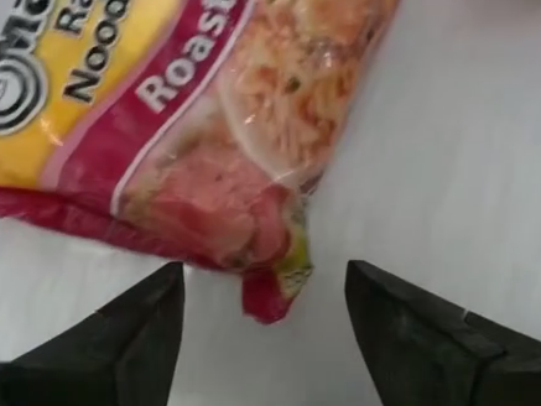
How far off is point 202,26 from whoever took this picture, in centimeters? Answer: about 9.7 centimeters
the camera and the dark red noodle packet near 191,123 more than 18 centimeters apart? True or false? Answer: false
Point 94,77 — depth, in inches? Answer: about 3.8 inches
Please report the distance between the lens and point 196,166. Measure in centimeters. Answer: about 9.3 centimeters
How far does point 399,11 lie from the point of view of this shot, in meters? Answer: about 0.143 meters
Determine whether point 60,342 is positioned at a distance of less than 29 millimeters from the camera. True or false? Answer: false
